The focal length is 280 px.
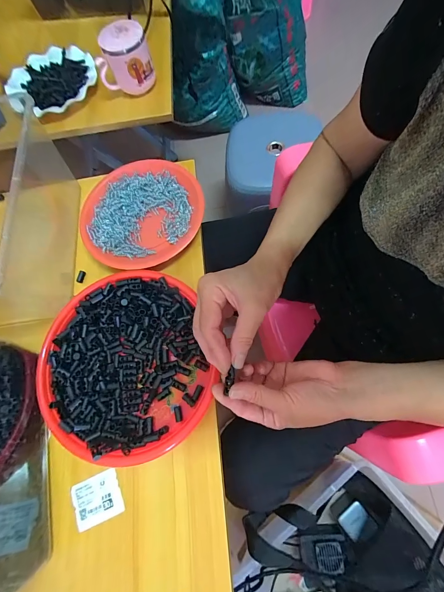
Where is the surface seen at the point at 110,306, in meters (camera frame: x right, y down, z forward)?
(-0.155, 0.016, 0.385)

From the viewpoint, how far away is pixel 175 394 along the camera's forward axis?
1.175 feet

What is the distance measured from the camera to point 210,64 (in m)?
0.932

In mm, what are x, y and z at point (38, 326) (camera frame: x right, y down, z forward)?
(-277, 47, 419)

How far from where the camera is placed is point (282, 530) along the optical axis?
0.412 meters

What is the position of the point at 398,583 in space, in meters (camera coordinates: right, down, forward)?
(0.277, 0.452, 0.427)

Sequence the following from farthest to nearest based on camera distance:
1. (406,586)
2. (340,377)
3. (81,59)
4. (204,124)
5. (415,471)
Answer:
(204,124) → (81,59) → (406,586) → (415,471) → (340,377)

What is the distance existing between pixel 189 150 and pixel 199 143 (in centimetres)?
5.0

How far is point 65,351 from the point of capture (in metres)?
0.369

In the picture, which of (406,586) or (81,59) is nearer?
(406,586)

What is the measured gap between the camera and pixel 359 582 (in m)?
0.437

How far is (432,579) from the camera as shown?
42.0 centimetres

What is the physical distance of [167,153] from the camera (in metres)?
1.146

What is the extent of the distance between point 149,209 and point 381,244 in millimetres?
343

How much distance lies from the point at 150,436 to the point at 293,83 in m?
1.321

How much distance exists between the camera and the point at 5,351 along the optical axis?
1.088ft

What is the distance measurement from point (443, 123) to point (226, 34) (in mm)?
999

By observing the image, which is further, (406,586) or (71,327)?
(406,586)

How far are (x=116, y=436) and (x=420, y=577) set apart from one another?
1.705 ft

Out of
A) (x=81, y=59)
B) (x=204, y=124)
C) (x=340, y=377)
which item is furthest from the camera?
(x=204, y=124)

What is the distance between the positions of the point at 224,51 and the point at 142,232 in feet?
2.914

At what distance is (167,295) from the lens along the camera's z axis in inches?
15.38

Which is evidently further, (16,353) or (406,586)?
(406,586)
